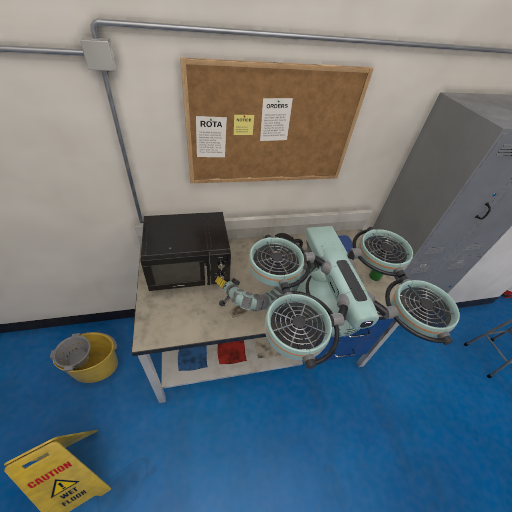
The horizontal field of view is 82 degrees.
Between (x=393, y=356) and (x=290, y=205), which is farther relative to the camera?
(x=393, y=356)

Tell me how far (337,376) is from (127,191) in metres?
1.991

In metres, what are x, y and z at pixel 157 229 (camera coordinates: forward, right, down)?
(1.626, -0.547, -0.147)

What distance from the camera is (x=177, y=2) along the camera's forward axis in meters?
1.103

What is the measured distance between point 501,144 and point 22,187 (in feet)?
7.634

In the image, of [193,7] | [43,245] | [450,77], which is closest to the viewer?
[193,7]

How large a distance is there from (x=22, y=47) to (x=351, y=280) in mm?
1537

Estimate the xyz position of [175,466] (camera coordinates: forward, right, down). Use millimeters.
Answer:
(1807, -497, 1301)

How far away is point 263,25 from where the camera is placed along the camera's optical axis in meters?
1.208

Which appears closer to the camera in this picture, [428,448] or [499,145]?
[499,145]

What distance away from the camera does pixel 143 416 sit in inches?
77.89

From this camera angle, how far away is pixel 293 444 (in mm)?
1945

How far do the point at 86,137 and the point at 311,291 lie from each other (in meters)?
1.271

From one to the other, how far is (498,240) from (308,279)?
67.47 inches

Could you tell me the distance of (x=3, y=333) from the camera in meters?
2.284

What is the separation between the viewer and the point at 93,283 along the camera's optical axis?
209.9 centimetres

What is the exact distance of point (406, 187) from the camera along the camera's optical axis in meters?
1.876

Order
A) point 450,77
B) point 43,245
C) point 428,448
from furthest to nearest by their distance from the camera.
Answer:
point 428,448 → point 43,245 → point 450,77

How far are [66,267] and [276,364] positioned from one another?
1.580m

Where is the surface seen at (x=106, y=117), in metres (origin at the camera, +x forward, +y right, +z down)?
(1.338, -0.684, -0.634)

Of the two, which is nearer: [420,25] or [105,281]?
[420,25]

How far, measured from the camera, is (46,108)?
49.83 inches

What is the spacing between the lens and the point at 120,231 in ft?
5.959
